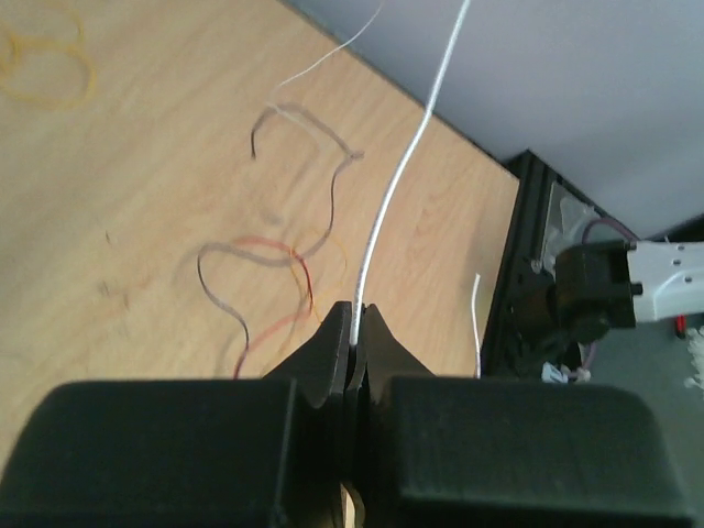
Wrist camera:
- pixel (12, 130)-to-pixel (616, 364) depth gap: 22 cm
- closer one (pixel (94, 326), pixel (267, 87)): pixel (94, 326)
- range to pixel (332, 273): 44 cm
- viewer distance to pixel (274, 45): 53 cm
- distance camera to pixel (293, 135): 49 cm
